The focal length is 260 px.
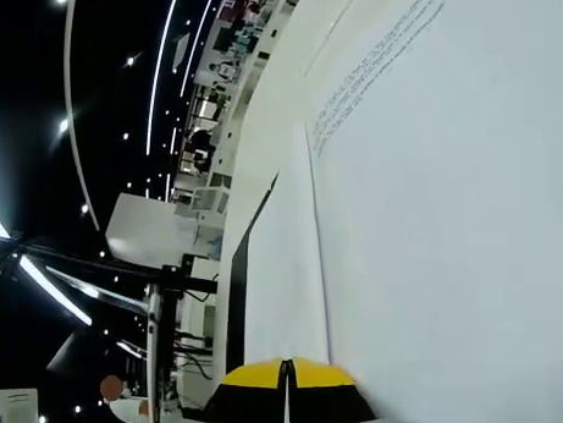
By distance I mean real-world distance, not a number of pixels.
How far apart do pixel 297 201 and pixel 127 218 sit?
15.640 ft

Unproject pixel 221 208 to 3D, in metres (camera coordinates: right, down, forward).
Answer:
(-0.766, -0.049, 3.261)

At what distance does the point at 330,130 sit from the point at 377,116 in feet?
0.17

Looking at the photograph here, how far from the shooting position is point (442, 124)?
0.07 meters

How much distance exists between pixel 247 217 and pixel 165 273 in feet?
0.99

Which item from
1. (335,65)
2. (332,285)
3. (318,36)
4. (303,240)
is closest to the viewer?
(332,285)

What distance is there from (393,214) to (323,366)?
6.8 cm

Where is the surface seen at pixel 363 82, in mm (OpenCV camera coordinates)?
(48, -78, 135)

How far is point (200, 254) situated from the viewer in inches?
160.76

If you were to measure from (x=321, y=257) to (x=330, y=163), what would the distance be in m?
0.06

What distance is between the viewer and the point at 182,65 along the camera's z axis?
512.8 centimetres

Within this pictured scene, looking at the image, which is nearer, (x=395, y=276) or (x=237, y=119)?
(x=395, y=276)

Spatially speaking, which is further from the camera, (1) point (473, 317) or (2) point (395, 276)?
(2) point (395, 276)

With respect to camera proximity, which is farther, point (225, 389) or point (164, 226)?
point (164, 226)

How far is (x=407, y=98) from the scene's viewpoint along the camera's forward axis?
0.315 ft

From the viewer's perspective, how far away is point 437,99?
3.10 inches

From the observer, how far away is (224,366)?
343 millimetres

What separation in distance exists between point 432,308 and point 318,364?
5.8 centimetres

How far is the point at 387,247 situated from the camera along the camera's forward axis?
90 mm

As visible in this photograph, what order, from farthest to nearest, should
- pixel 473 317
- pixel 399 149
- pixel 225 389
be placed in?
1. pixel 399 149
2. pixel 225 389
3. pixel 473 317

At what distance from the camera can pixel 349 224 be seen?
11.7cm

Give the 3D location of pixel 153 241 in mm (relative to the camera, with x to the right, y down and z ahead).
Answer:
(-2151, 446, 3936)

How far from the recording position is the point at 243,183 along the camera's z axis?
531 millimetres
